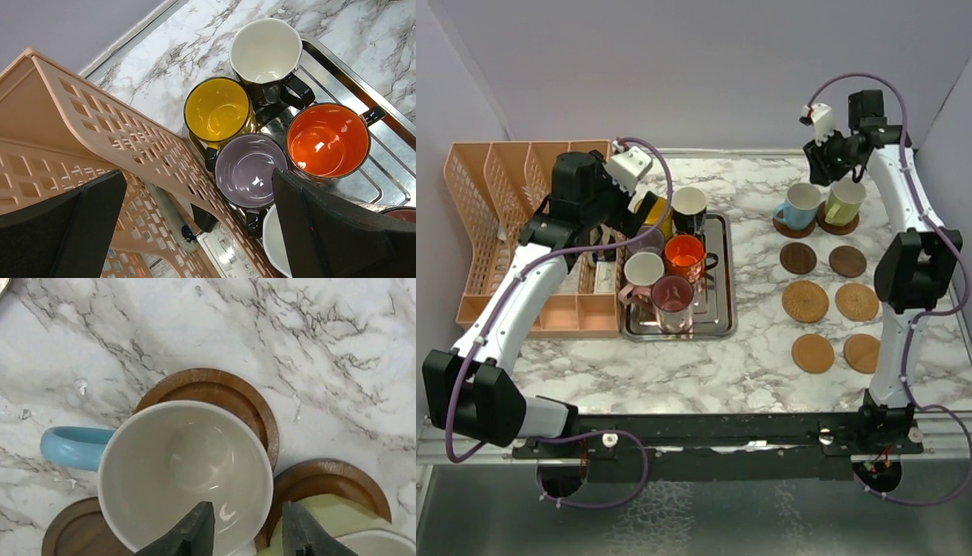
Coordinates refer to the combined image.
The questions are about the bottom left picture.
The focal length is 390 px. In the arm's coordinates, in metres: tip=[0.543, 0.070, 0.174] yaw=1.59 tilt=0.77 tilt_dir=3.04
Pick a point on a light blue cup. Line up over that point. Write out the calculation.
Light blue cup: pixel (184, 473)
Spot straight below the gripper: (231, 462)
Gap right in the image: about -0.034 m
Gap up in the image: about -0.007 m
Image right, in the arm's axes = (cos(yaw), sin(yaw)) = (cos(1.59), sin(1.59)) = (-0.019, 1.000)
Image up, in the arm's axes = (-sin(yaw), cos(yaw)) = (-1.000, -0.019)
Move = gap right * image right + gap up * image up = -0.034 * (-0.019, 1.000) + (-0.007) * (-1.000, -0.019) = (0.008, -0.034) m
New position = tip + move = (0.543, 0.070) + (0.008, -0.034) = (0.551, 0.036) m
Length of the move = sqrt(0.008^2 + (-0.034)^2) = 0.035 m
Already lined up (within 0.02 m)? 0.035 >= 0.02, so no
